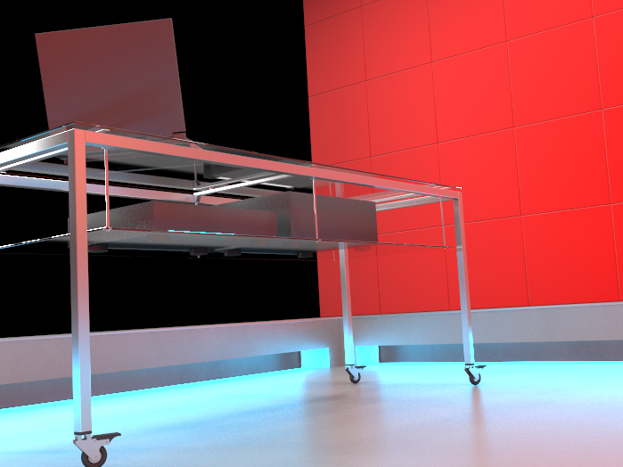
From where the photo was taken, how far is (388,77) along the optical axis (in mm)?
4975

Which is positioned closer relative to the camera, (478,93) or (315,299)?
(478,93)

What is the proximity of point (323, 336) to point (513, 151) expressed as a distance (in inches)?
59.1

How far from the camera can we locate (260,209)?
7.83ft

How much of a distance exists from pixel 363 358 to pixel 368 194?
4.96ft

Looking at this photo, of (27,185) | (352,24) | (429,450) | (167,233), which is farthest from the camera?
(352,24)

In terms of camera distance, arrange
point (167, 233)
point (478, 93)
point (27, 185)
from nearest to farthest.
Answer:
point (167, 233), point (27, 185), point (478, 93)

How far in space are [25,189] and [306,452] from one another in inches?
102

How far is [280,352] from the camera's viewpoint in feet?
12.4

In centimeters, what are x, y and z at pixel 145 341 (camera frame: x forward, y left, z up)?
(318, 66, -43)

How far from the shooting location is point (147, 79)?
1.87m

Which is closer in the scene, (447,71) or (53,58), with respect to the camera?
(53,58)

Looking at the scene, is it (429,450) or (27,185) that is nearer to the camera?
(429,450)

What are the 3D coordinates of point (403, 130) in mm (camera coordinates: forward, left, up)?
(4882, -570, 639)

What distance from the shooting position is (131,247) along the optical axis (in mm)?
2065

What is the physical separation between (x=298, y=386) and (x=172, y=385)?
70 centimetres

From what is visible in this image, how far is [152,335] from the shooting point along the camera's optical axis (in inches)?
127

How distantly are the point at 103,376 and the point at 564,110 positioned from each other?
107 inches

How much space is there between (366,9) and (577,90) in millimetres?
1580

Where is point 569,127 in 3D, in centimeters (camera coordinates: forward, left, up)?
(418, -138, 57)

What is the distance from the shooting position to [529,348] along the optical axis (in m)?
3.64

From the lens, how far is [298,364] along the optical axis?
4.15 m

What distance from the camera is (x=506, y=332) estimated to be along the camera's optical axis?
3.51 m
